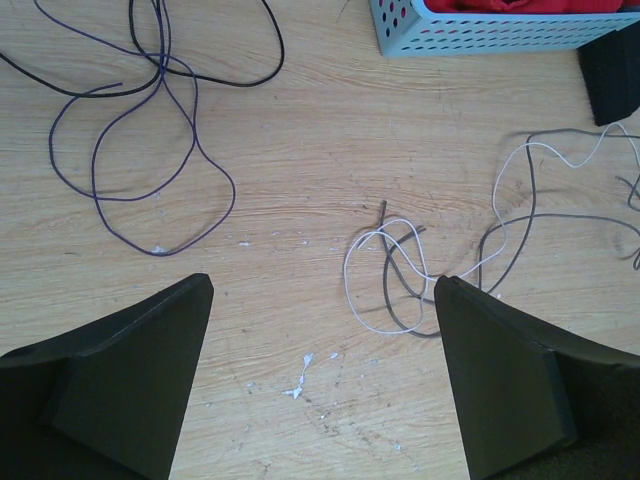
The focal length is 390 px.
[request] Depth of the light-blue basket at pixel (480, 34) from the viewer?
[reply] Approximately 35.9 centimetres.
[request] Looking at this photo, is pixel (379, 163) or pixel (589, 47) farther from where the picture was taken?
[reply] Pixel (589, 47).
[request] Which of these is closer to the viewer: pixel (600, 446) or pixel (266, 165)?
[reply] Pixel (600, 446) sits closer.
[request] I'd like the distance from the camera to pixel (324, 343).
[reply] Maybe 34.3 centimetres.
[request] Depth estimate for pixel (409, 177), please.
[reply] I'd estimate 38.2 centimetres.
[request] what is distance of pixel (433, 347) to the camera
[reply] 37.8 centimetres.
